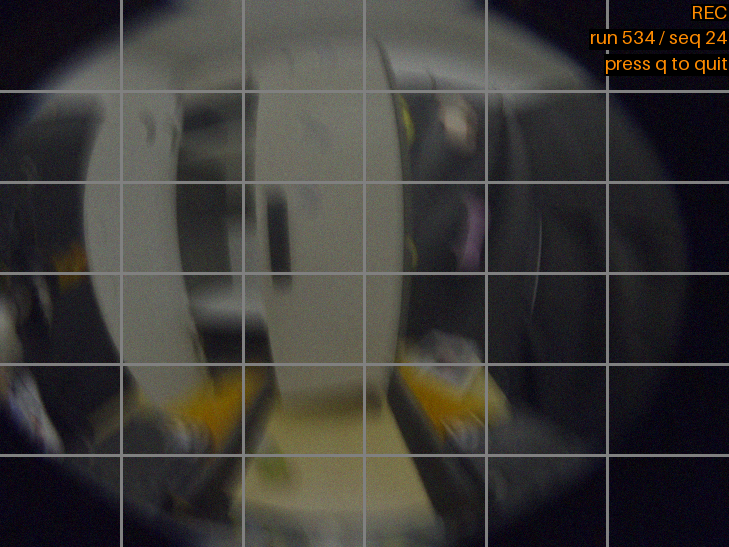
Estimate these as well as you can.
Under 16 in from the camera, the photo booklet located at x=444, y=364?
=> No
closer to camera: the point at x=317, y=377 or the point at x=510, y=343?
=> The point at x=317, y=377
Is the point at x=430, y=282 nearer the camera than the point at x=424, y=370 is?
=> No
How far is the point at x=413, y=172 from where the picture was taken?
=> Roughly 37.3 in
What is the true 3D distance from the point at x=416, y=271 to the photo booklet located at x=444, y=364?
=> Roughly 19.5 in
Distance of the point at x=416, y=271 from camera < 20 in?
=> No
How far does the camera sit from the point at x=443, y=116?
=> Roughly 34.2 in
